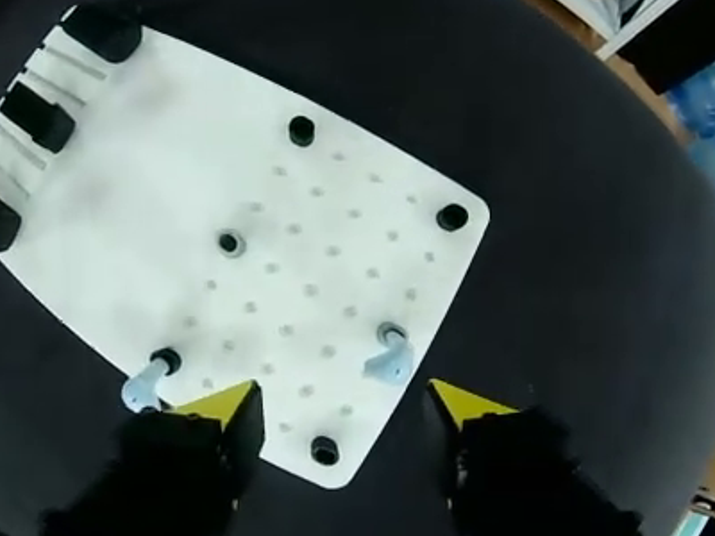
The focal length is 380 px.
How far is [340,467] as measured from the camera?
6.25 inches

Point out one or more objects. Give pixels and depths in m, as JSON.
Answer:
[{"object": "earbuds", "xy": [388, 356], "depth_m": 0.133}]

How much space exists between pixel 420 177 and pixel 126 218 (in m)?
0.143

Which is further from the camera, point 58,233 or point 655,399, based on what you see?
point 655,399

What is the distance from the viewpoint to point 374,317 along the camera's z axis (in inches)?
6.57

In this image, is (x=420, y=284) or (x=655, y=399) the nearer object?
(x=420, y=284)

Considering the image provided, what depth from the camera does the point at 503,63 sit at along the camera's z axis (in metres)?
0.194

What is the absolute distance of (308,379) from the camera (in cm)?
16.0

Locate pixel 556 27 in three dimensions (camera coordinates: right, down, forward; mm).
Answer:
(146, -173, 206)

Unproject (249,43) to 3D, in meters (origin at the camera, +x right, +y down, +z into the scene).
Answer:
(-0.059, -0.122, 0.175)

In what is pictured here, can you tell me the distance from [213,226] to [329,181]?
57mm

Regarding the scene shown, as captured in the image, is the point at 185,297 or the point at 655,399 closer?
the point at 185,297

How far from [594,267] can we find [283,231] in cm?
17.4

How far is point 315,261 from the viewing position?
0.543 feet

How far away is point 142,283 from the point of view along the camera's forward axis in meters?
0.153

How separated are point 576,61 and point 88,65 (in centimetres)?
31.7

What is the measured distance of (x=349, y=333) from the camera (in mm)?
165

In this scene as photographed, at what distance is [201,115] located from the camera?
0.535ft
